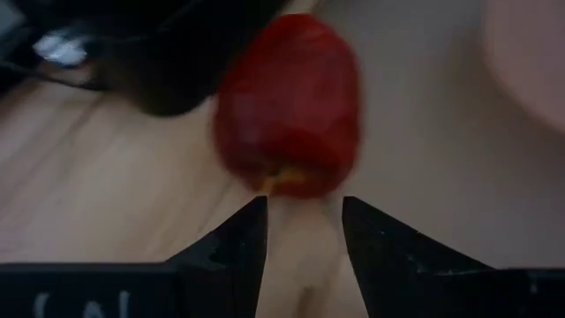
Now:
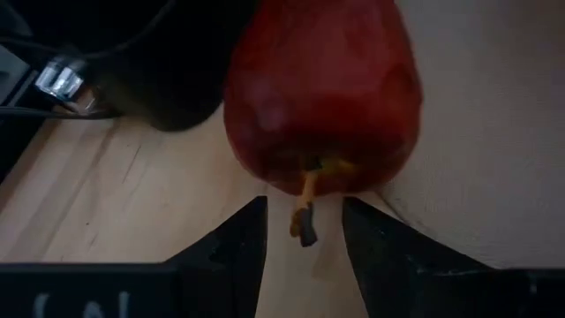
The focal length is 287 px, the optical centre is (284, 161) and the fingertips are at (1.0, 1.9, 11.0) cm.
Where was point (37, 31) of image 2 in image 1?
[56, 4]
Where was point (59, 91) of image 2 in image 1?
[56, 59]
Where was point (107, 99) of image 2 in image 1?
[103, 76]
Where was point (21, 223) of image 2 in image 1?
out of view
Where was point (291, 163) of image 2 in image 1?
[257, 167]
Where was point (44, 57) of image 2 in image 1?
[50, 22]
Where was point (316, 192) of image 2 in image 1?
[273, 192]
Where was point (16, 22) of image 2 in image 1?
out of view
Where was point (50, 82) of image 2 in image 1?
[51, 49]
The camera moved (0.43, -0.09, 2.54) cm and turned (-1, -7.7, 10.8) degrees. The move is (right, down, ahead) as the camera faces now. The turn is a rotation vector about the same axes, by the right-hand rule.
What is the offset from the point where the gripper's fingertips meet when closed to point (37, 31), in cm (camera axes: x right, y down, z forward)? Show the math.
Match in image 1: (56, 4)
Lens distortion: small
With the camera's turn undone = (56, 4) rotated by (1, 7.7, -10.8) degrees = (89, 51)
Shift in x = 89 - 37 = 52 px
Pixels from centre = 89 - 284 = -195 px
Depth = (focal length · move right - pixels from centre · move ahead) / shift = (287 · 0.43 - (-195) · 2.54) / 52 = (123.41 - (-495.3)) / 52 = 618.71 / 52 = 11.9 cm
Right of the camera ≈ -10.4 cm
Down from the camera ≈ -5.5 cm
Offset = (right, down, depth) - fingertips = (-10.4, -5.5, 11.9) - (1.0, 1.9, 11.0) = (-11.4, -7.4, 0.9) cm
Between the fingers? no
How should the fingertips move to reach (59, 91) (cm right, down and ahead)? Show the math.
Match in image 1: (56, 59)
Lens distortion: small
With the camera's turn undone = (56, 59) rotated by (1, 7.7, -10.8) degrees = (99, 100)
Shift in x = 99 - 59 = 40 px
Pixels from centre = 99 - 284 = -185 px
Depth = (focal length · move right - pixels from centre · move ahead) / shift = (287 · 0.43 - (-185) · 2.54) / 40 = (123.41 - (-469.9)) / 40 = 593.31 / 40 = 14.8 cm
Right of the camera ≈ -11.8 cm
Down from the camera ≈ -3.7 cm
Offset = (right, down, depth) - fingertips = (-11.8, -3.7, 14.8) - (1.0, 1.9, 11.0) = (-12.8, -5.6, 3.8) cm
Between the fingers? no
